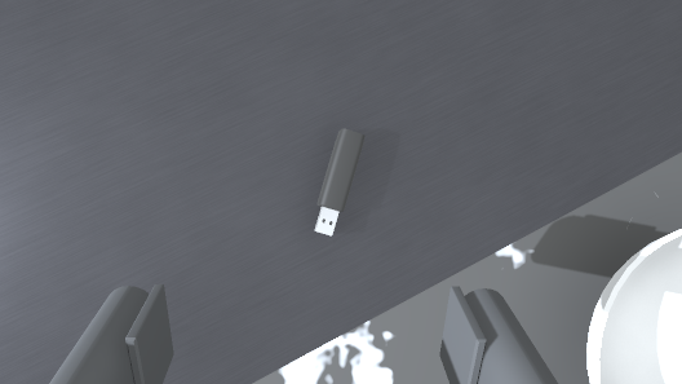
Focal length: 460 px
What is the depth value of the point at <195, 10>, in inches? Number only. -> 8.3
What is the depth value of the bowl at <667, 339>, in inches? Number only. -> 9.9
What is the depth value of the plug at <339, 179>, in inches? Number only. -> 8.2
What is the depth value of the point at <454, 115>, in inches? Number only. -> 9.3
What is the depth value of the point at <632, 160>, in inches? Number only. -> 10.0
